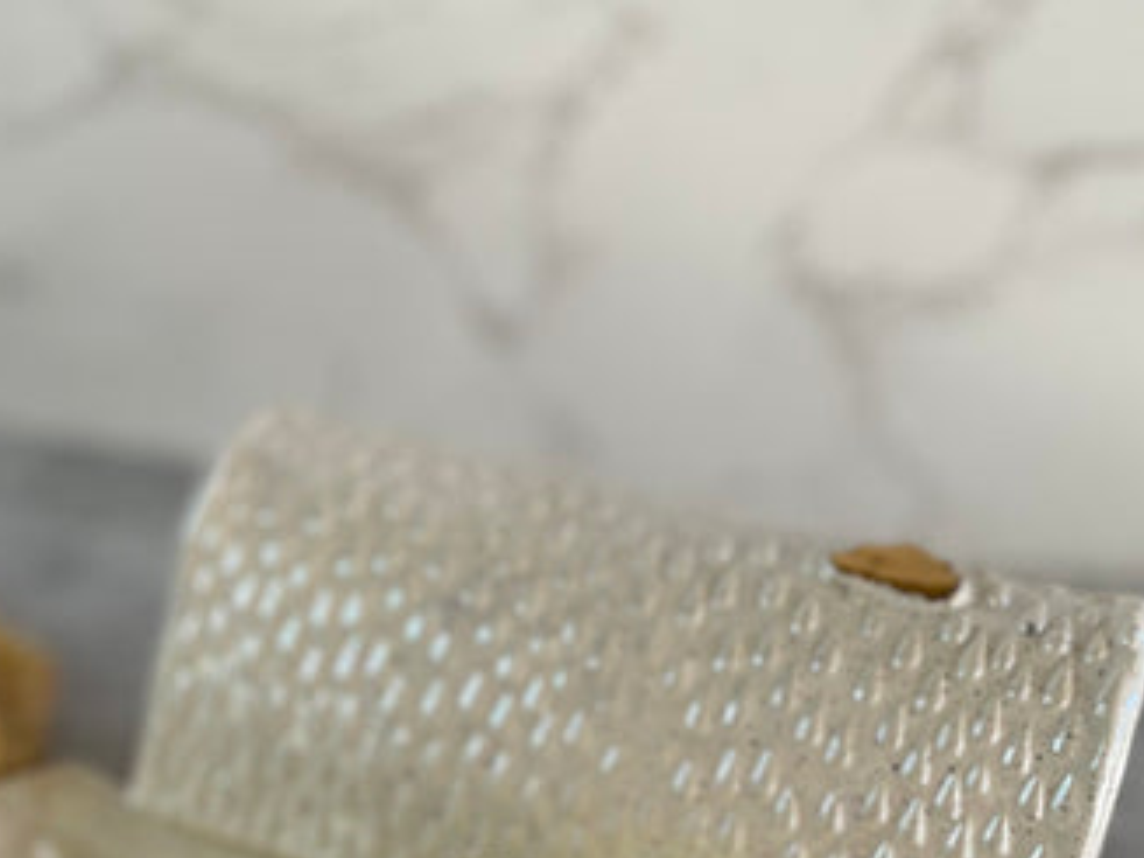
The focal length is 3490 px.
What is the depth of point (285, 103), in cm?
70.3
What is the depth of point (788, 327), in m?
0.69
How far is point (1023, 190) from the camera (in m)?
0.66
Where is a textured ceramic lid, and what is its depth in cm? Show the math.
Pixel: (645, 716)
Endpoints: (176, 597), (1100, 835)
Apparent size = sqrt((1100 - 176)^2 + (835 - 597)^2) = 954 px
Physical size: about 15.3 cm
Depth = focal length * physical size / apparent size = 3490 * 15.3 / 954 = 56.0 cm
